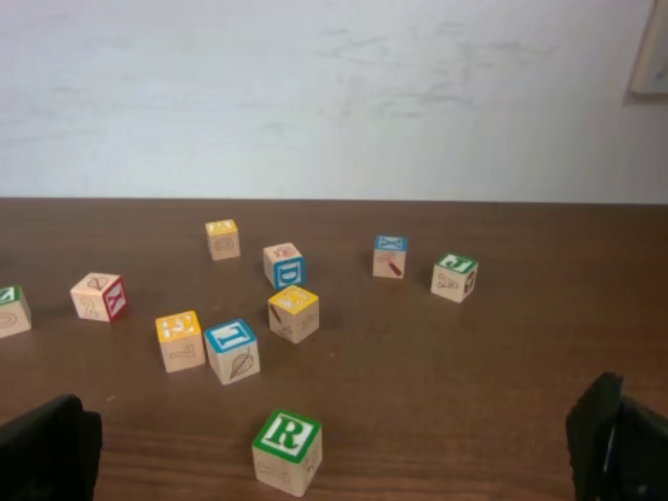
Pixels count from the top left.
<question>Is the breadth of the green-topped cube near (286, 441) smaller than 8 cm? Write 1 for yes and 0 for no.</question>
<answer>1</answer>
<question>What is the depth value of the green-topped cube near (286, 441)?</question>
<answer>roughly 25.5 cm</answer>
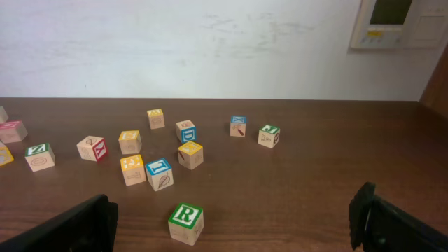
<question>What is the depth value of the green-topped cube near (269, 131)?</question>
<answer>roughly 42.1 cm</answer>
